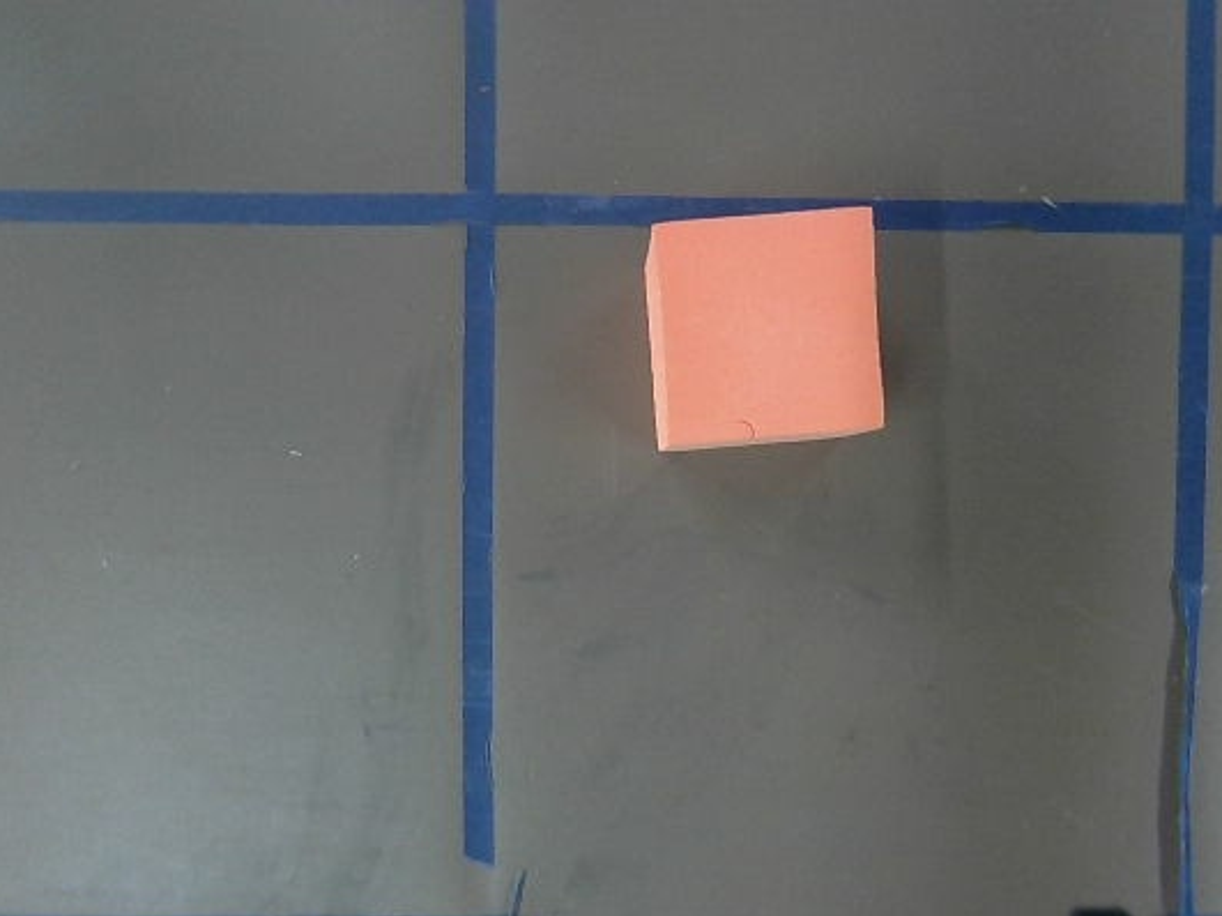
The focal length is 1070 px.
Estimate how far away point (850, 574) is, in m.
0.356
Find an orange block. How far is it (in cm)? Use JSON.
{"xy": [760, 300], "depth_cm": 28.9}
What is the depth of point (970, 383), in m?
0.353
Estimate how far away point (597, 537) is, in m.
0.354
